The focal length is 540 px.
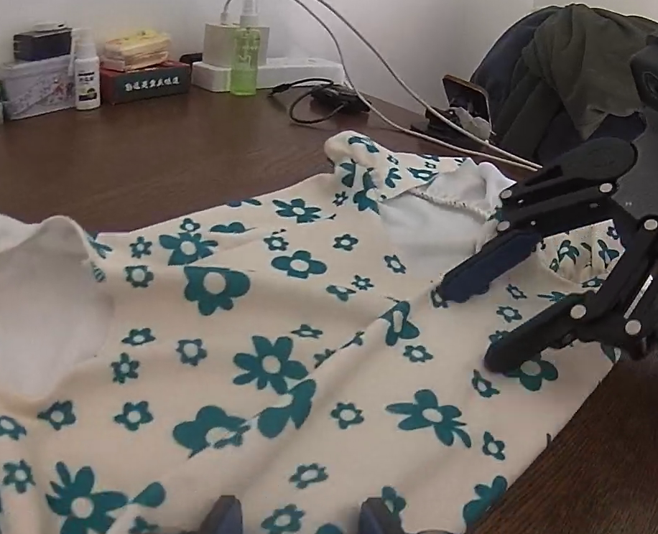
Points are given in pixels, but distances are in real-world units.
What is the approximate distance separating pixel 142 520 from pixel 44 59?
0.557 meters

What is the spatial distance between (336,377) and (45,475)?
0.116m

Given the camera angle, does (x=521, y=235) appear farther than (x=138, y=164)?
No

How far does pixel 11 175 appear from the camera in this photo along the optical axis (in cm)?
37.8

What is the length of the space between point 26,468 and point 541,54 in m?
0.900

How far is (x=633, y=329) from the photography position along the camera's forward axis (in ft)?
0.644

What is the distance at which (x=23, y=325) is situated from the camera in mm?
208

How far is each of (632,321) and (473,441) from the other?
8.7 cm

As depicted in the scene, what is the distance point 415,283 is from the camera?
0.294 m

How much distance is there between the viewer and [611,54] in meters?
0.726

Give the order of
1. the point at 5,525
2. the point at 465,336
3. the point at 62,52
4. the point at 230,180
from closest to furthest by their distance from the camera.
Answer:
the point at 5,525, the point at 465,336, the point at 230,180, the point at 62,52

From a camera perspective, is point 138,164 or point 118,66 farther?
point 118,66

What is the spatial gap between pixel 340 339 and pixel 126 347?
0.096 m

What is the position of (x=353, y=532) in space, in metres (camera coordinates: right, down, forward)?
(0.008, 0.079, 0.146)

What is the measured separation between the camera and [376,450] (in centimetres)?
17.9

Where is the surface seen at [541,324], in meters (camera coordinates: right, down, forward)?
(0.095, 0.022, 0.227)

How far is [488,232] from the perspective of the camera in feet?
1.242

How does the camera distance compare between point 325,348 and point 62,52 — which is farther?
point 62,52

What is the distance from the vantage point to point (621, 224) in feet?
0.807

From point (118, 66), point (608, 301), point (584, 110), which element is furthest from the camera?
point (584, 110)

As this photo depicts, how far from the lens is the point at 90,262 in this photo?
0.753 ft

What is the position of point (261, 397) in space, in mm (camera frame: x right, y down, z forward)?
(-27, 51, 206)

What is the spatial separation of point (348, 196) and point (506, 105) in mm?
672
